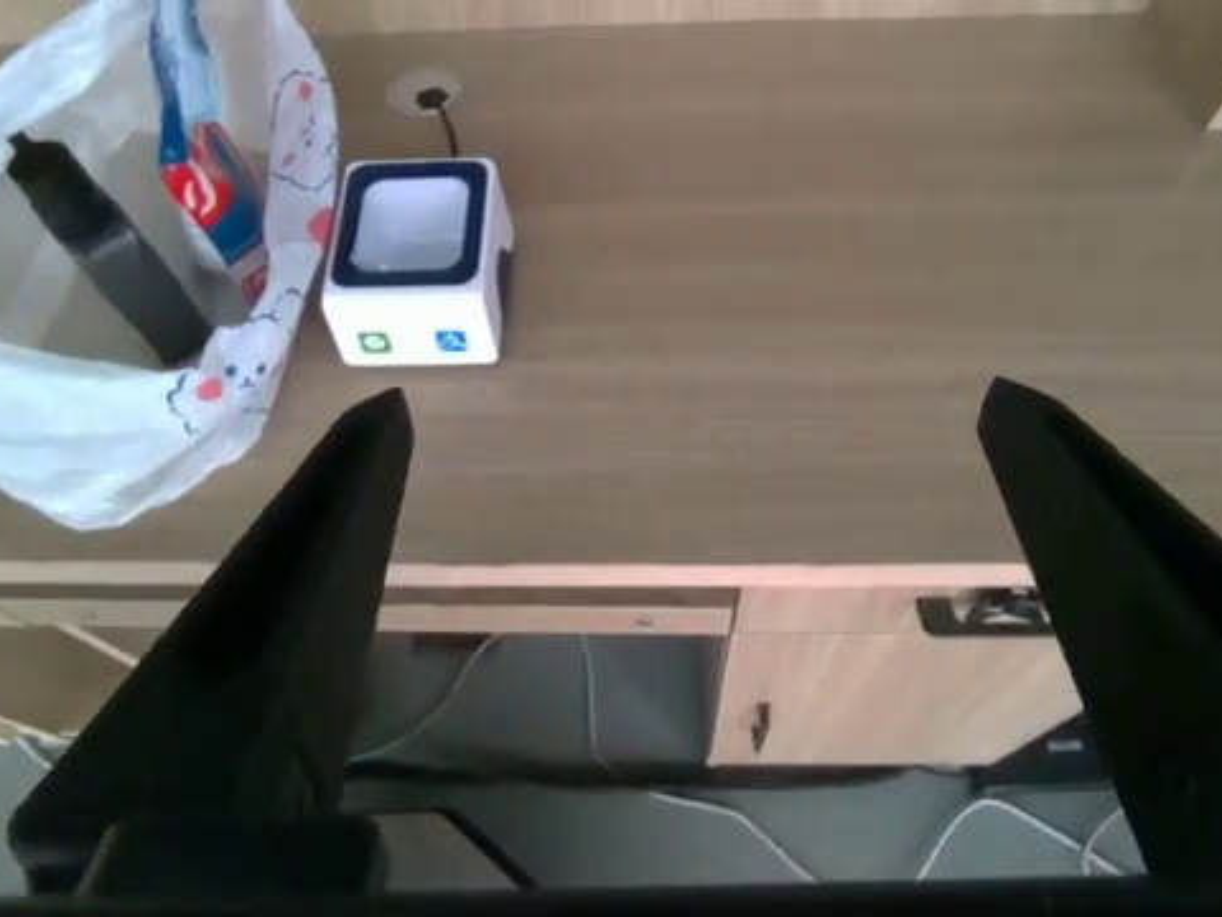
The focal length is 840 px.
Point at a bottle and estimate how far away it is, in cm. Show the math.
Location: (82, 217)
Edges: (80, 265), (131, 223)
Apparent span = √((131 − 80)² + (265 − 223)²) = 66 px
Real span ≈ 3.4 cm
Depth = focal length × real span ÷ apparent span = 840 × 3.4 ÷ 66 = 43.3 cm
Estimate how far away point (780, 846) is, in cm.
104.0
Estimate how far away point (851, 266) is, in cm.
54.3
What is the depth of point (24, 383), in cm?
39.6
